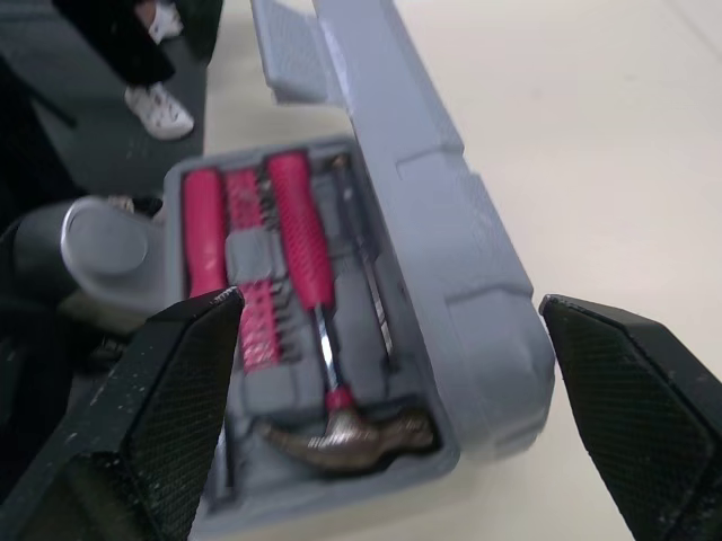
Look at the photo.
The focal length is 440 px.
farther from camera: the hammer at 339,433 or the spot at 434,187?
the hammer at 339,433
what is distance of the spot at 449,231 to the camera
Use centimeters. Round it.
10cm
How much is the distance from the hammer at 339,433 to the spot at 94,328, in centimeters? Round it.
22cm
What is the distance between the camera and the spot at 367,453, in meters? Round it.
0.19m
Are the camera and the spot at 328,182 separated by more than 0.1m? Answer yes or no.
yes
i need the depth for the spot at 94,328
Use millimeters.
317mm
